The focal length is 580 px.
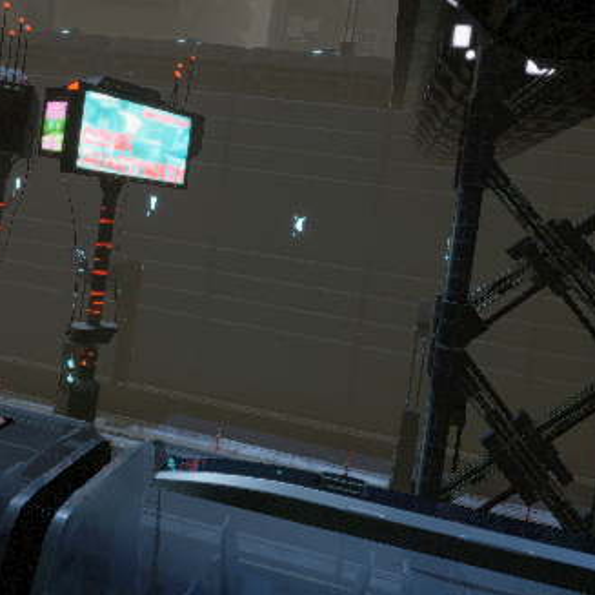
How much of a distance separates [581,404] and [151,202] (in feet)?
57.9

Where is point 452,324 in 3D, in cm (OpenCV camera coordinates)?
(219, 32, 865)

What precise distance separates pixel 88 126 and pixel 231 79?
14077 millimetres

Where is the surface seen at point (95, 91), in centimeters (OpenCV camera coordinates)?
(-342, -349, 925)

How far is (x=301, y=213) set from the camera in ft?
72.8

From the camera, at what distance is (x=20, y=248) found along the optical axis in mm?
23799

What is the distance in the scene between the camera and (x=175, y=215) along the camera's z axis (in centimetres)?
2290

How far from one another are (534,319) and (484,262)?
2564 mm

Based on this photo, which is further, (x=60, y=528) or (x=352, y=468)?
(x=352, y=468)

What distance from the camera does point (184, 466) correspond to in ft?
20.0

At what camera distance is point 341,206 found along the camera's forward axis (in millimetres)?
21932

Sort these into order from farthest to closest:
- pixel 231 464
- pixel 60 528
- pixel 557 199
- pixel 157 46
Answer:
pixel 157 46 > pixel 557 199 > pixel 231 464 > pixel 60 528

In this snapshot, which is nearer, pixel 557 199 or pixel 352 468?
pixel 352 468

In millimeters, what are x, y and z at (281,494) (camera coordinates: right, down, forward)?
(-175, 1783, 5759)

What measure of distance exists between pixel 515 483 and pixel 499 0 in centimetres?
651

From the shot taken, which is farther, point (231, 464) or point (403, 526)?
point (231, 464)

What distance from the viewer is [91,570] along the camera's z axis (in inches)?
247

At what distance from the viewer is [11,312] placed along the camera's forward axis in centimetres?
2445

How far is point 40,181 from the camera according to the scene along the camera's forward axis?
23535 millimetres

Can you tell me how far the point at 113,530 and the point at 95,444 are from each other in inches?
36.3

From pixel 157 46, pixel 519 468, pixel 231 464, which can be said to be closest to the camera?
pixel 231 464

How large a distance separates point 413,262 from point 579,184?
6225 mm

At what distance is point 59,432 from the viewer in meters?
18.2
